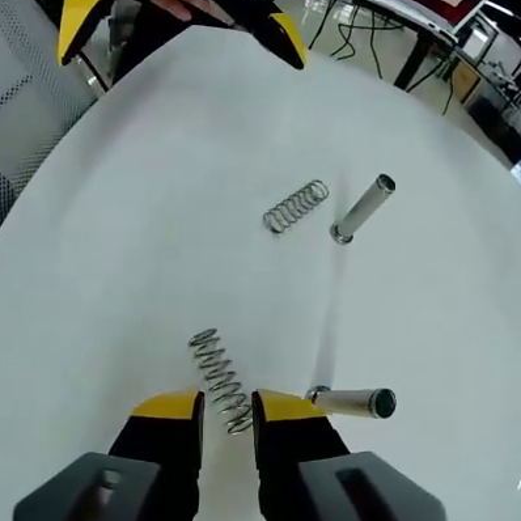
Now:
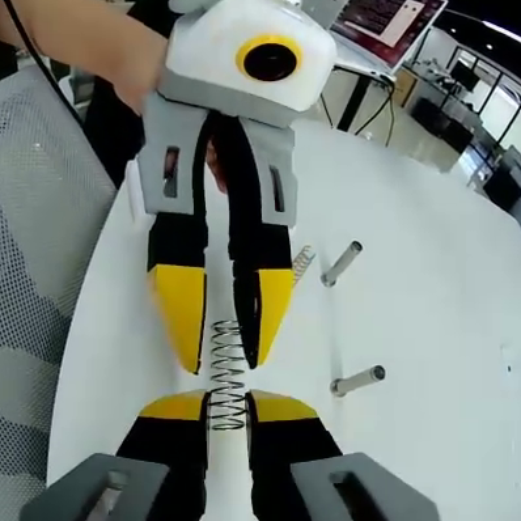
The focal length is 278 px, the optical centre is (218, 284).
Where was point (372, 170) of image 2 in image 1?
[422, 131]
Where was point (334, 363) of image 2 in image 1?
[324, 354]
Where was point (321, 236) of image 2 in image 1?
[341, 181]
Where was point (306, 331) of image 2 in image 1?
[291, 296]
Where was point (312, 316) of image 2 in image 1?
[306, 275]
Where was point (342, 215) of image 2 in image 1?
[377, 162]
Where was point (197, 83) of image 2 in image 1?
out of view
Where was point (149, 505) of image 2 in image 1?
on the gripper
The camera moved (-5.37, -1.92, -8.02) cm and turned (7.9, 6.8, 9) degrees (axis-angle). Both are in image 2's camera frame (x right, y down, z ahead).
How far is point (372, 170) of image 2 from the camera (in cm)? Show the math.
In image 1: (422, 131)
Lens distortion: too large to triangulate
Depth by eye ≈ 44.3 cm
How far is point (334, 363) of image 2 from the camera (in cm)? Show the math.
In image 1: (324, 354)
Lens distortion: too large to triangulate
Depth by eye ≈ 22.7 cm
